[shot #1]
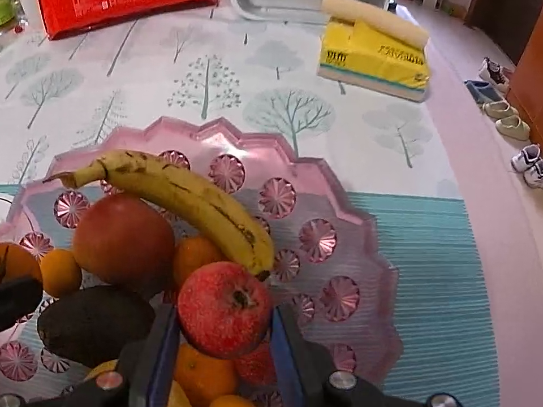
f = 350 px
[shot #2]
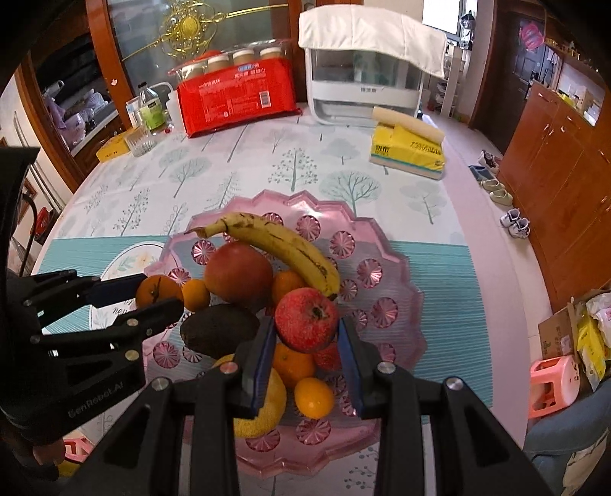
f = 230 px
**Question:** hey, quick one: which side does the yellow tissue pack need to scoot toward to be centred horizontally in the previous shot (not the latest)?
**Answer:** left

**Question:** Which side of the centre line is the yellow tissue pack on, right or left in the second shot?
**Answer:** right

